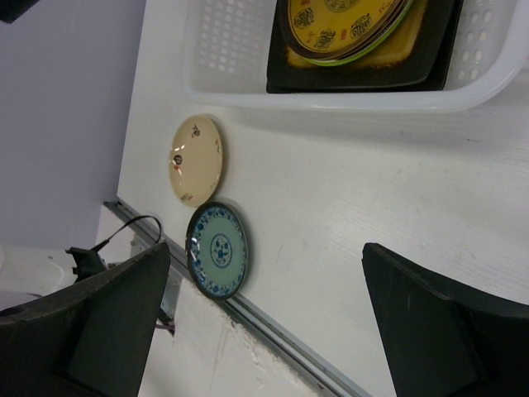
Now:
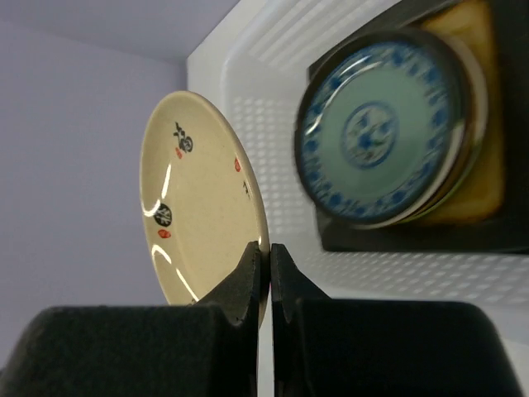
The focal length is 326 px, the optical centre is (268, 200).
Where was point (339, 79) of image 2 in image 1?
out of view
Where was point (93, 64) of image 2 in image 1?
out of view
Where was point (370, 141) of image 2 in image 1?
out of view
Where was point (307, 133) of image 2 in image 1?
out of view
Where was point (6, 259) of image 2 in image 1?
out of view
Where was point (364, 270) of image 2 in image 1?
[296, 116]
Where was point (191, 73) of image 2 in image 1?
out of view
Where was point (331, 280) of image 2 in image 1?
[267, 124]
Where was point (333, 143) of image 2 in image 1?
out of view
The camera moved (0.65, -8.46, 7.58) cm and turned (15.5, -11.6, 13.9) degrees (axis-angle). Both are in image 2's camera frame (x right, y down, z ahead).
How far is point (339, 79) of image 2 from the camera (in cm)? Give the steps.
Same point in image 1: out of view, so can't triangulate
Depth ~ 28.1 cm
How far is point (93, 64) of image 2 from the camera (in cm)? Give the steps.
Same point in image 1: out of view, so can't triangulate
Depth ~ 67.1 cm
